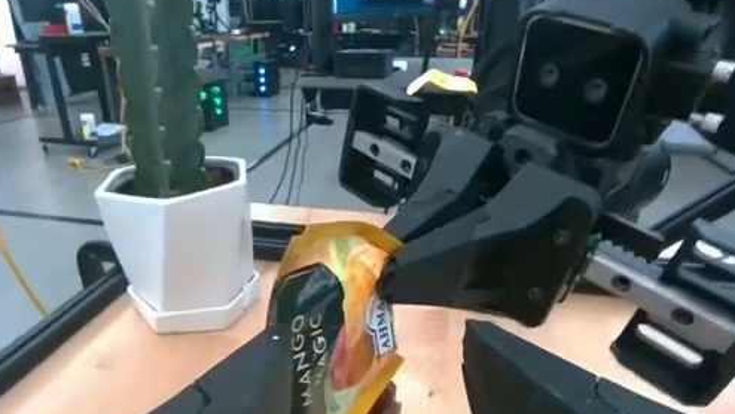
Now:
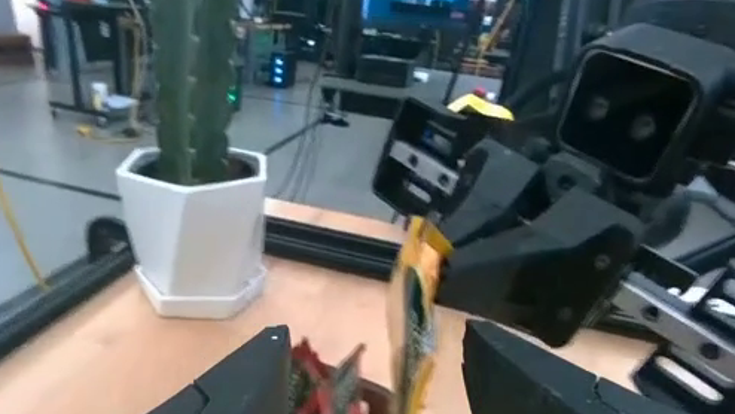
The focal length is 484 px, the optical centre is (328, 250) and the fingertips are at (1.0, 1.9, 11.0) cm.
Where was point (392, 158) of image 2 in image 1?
[354, 149]
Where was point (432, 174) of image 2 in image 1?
[394, 162]
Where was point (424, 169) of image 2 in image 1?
[386, 156]
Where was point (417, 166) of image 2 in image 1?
[379, 154]
